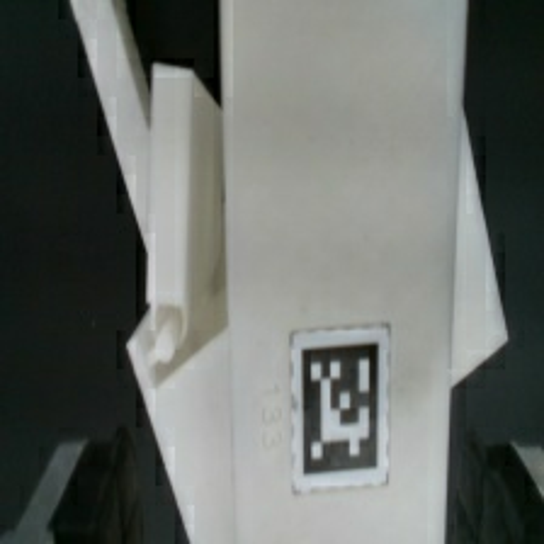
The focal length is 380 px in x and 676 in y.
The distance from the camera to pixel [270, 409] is 10 cm.
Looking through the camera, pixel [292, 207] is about 10 cm away.
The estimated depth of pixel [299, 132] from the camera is 9 cm.
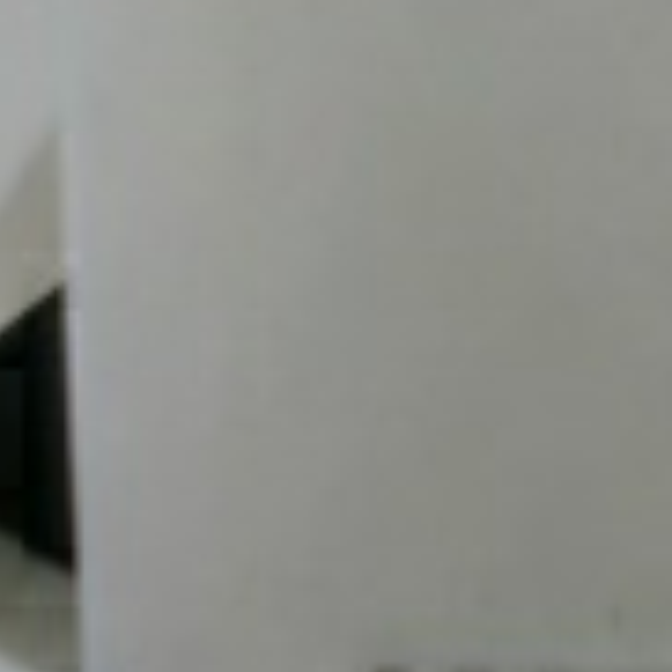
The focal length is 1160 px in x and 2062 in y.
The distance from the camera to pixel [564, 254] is 7 cm.
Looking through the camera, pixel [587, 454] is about 7 cm away.
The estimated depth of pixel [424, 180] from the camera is 7 cm.
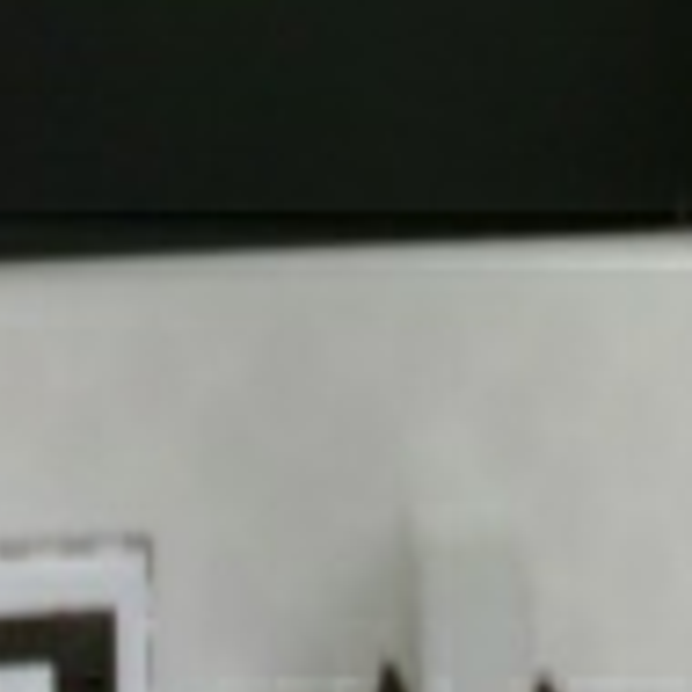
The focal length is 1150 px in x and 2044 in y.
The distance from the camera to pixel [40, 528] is 11 cm.
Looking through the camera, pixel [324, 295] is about 11 cm away.
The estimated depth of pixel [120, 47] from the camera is 15 cm.
